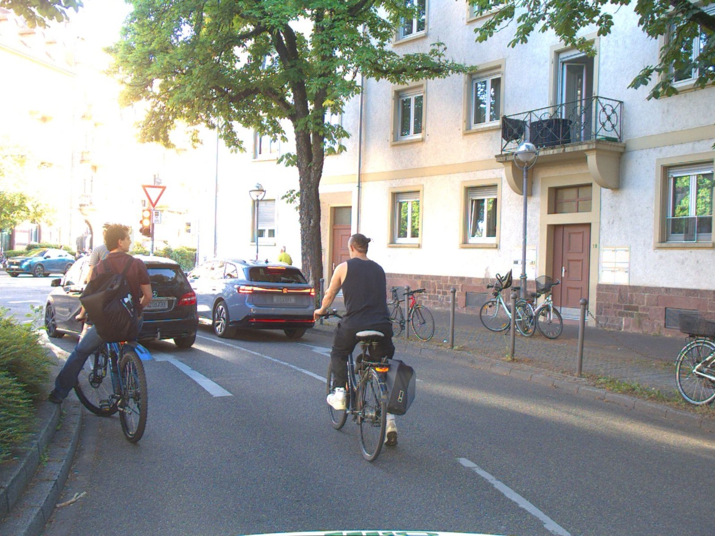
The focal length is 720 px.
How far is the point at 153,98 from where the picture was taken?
2098 centimetres

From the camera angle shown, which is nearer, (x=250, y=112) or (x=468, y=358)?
(x=468, y=358)

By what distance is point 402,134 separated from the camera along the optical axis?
22885mm

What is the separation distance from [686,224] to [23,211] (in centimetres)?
4474

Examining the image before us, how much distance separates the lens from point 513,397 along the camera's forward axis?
8.71m

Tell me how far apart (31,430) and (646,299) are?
13457 millimetres

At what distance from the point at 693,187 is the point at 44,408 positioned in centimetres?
1314

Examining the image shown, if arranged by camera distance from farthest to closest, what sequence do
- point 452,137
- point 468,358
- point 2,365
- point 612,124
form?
point 452,137, point 612,124, point 468,358, point 2,365

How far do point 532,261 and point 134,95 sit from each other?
11.1 m

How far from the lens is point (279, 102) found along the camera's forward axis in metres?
20.0

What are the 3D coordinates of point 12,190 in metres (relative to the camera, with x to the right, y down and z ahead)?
(-22.76, -4.85, 47.21)

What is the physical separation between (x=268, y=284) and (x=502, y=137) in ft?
27.8

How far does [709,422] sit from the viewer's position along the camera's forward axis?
7465 millimetres

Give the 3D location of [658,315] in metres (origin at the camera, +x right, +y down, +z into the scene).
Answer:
(6.28, 0.94, 15.19)

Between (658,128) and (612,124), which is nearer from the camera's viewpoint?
(658,128)

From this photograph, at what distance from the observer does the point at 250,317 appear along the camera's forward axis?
1367 centimetres

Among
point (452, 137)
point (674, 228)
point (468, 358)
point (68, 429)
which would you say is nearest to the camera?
point (68, 429)

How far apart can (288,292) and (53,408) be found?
787 centimetres

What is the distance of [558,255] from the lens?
18.0m

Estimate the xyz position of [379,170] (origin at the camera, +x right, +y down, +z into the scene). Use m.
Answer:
(0.69, -2.98, 23.10)

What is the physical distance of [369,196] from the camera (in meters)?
23.4

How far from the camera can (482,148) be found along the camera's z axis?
65.2 feet

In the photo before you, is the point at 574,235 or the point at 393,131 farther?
the point at 393,131
